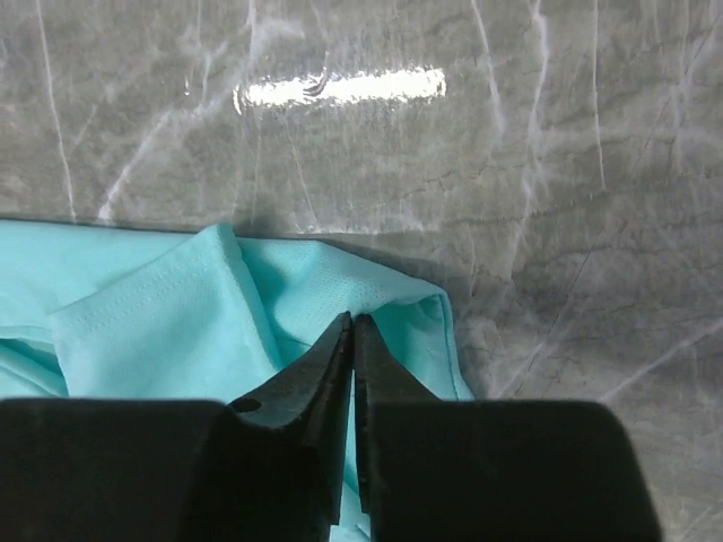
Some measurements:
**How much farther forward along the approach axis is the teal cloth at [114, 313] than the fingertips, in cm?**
3.3 centimetres

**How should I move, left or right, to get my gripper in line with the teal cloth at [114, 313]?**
left

